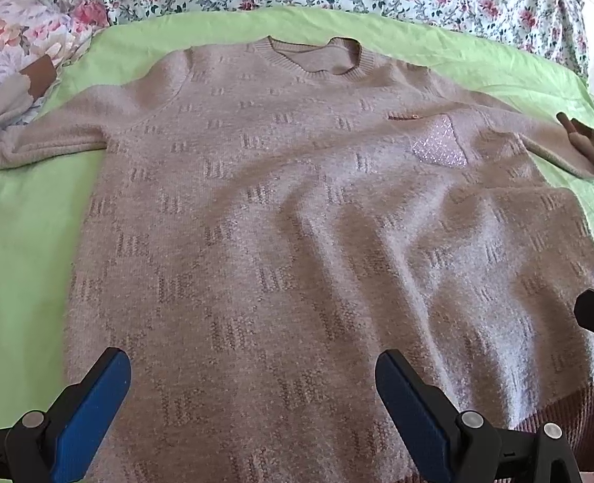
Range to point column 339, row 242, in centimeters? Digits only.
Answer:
22.0
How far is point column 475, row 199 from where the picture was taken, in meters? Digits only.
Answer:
0.274
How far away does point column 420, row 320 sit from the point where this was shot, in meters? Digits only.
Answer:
0.182
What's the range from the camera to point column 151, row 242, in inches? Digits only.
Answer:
8.0
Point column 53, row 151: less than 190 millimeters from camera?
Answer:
no
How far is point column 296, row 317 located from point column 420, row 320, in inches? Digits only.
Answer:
3.0
